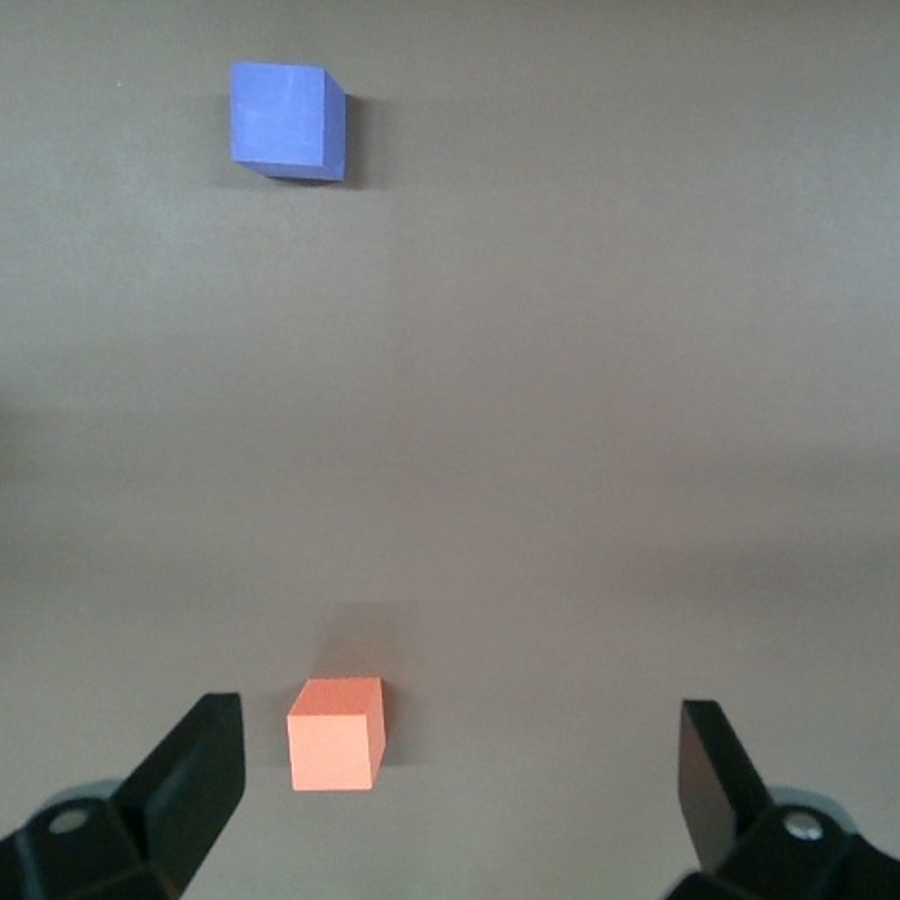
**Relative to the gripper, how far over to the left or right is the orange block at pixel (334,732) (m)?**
0.122 m to the left

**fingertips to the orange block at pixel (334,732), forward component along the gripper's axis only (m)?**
roughly 0.370 m

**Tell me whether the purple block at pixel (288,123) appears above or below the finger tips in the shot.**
above

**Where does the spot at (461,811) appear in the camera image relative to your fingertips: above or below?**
below

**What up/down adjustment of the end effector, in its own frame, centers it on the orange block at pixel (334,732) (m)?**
0.201 m down

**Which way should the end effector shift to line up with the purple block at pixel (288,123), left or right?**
left

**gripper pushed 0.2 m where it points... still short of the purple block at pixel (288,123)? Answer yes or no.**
yes

